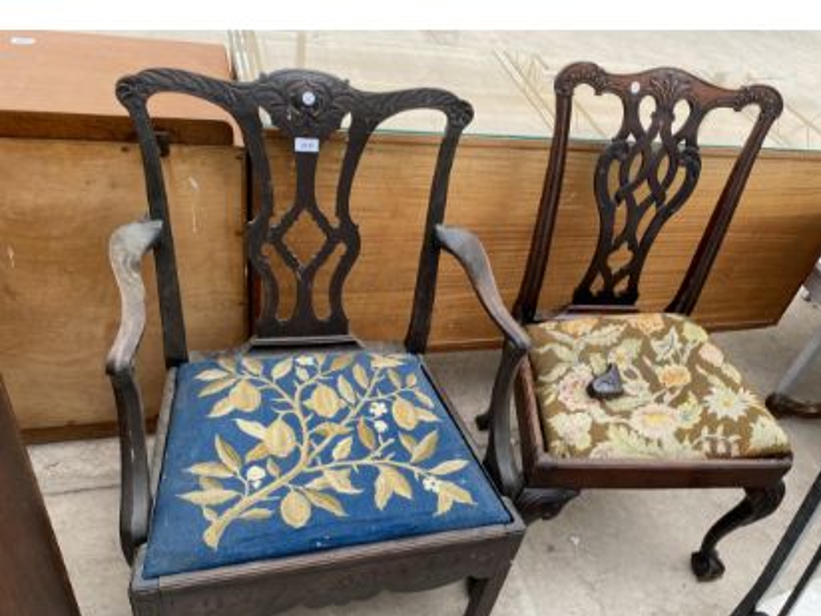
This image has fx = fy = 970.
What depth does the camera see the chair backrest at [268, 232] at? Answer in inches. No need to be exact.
60
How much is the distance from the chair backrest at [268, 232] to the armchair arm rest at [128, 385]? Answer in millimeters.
367
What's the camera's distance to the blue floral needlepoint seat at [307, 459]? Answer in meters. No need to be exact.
1.43
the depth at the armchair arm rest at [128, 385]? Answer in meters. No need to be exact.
1.27
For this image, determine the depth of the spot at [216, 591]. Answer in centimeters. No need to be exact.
133
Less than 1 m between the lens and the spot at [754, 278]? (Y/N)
N
